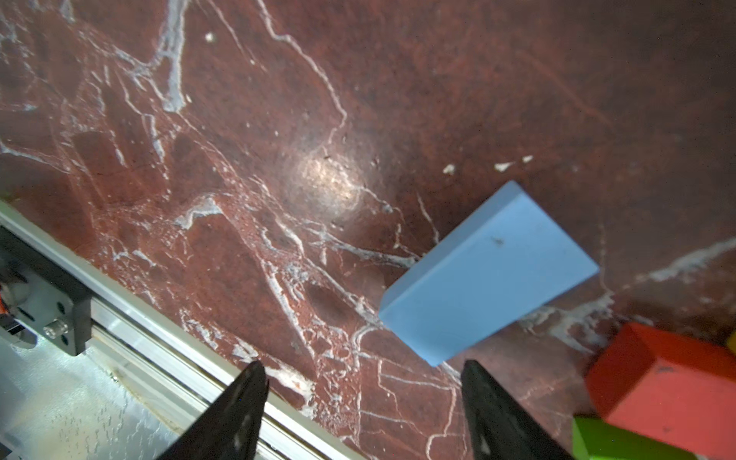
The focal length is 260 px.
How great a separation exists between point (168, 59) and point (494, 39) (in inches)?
4.36

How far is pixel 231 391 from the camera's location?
77mm

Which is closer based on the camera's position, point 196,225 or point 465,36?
point 465,36

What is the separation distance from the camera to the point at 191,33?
0.090m

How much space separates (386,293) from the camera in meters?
0.101

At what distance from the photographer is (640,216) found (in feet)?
0.240

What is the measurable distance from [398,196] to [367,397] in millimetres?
104

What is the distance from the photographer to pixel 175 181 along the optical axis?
11.7 cm

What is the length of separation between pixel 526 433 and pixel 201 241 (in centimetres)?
14.1

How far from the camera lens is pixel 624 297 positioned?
82 mm

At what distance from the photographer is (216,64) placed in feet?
0.299

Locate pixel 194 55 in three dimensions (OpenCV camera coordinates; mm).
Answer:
(-60, -57, 92)

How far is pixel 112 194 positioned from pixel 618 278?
8.53 inches

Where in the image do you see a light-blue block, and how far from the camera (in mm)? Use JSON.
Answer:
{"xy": [490, 271], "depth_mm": 76}

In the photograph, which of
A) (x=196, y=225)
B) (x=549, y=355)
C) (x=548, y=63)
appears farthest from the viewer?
(x=196, y=225)

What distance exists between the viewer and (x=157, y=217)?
0.424ft

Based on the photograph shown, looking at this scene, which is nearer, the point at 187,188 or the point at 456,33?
the point at 456,33

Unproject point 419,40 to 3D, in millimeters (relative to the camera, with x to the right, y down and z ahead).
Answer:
(16, -48, 72)
